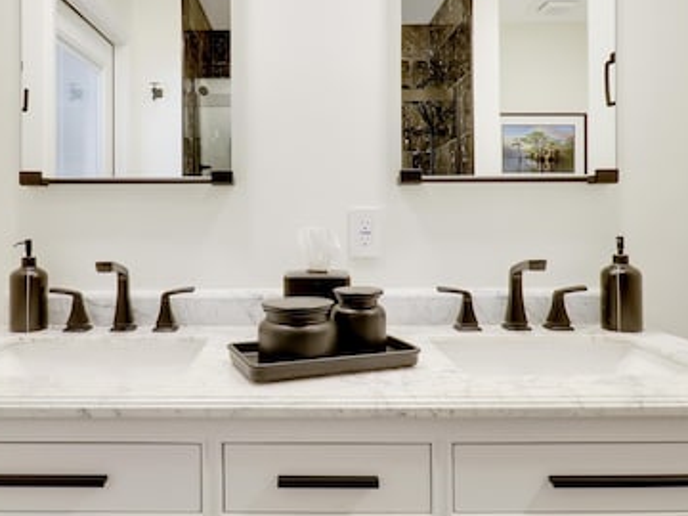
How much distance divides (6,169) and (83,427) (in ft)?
2.88

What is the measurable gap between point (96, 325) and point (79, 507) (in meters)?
0.63

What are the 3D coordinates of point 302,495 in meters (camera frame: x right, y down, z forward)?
(-0.07, 0.39, 1.02)

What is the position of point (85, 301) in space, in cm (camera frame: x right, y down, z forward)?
(-66, 11, 151)

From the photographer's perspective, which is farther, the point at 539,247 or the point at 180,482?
the point at 539,247

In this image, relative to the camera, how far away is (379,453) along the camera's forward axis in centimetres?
103

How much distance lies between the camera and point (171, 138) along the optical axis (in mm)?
1536

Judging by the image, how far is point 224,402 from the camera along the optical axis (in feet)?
3.23

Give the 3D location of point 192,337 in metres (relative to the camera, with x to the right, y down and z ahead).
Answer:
(-0.36, 0.19, 1.43)

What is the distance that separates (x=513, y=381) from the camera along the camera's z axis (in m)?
1.13

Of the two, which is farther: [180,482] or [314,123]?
[314,123]

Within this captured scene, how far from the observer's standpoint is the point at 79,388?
1003 millimetres

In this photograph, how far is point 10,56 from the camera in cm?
150

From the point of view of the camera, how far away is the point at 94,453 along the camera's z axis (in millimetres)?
982

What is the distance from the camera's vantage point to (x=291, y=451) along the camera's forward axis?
1.02 m

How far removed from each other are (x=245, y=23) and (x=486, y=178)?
0.74m

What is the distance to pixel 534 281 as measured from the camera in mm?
1680

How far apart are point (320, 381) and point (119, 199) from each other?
0.80 meters

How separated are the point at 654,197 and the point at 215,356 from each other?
1.20 metres

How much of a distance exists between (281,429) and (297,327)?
20 centimetres
